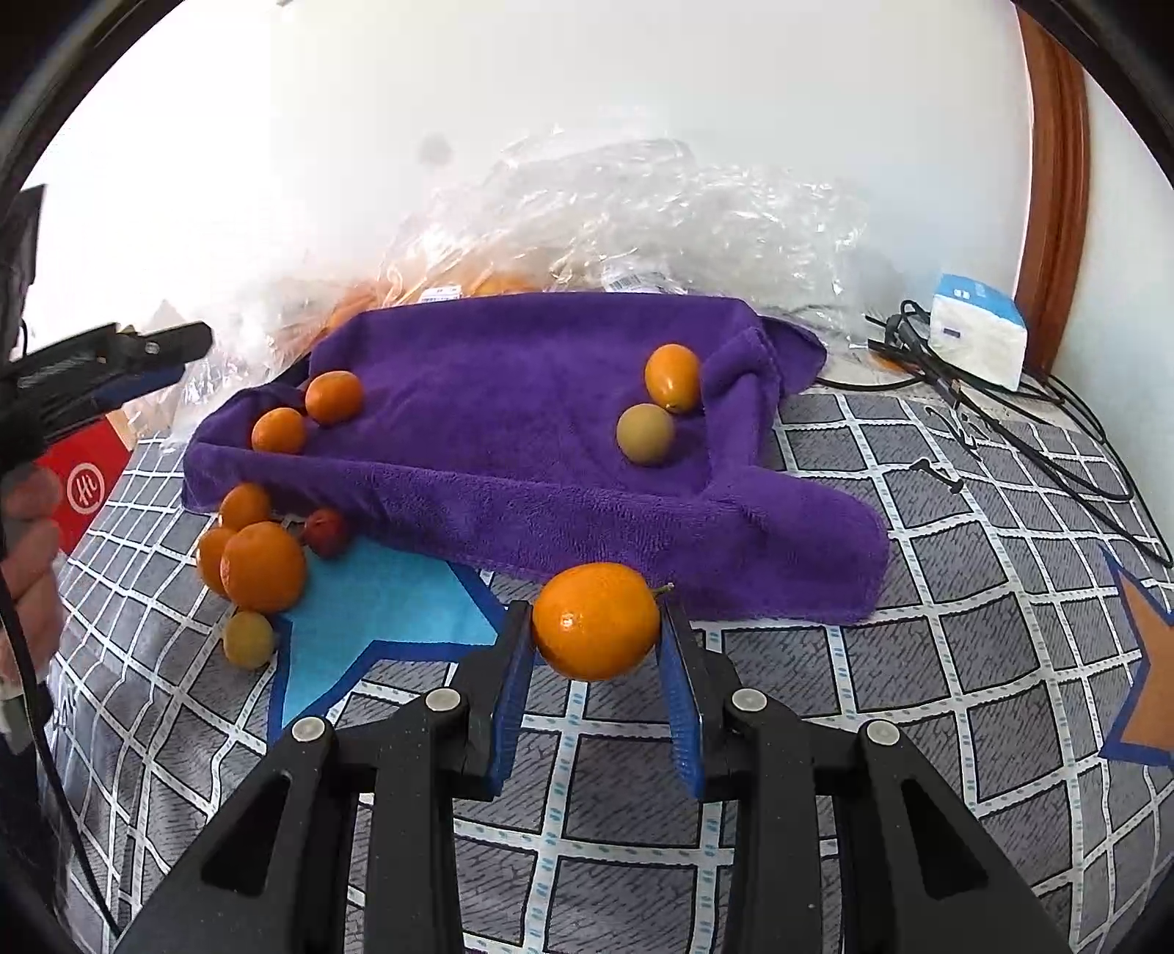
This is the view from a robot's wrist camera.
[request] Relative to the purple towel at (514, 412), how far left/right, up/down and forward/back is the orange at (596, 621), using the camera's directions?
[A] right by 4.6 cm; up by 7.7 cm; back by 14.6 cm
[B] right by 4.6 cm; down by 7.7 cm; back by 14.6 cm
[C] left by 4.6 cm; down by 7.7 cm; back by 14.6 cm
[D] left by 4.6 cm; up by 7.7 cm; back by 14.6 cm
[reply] B
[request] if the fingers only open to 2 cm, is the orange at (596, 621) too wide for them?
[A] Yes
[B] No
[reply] A
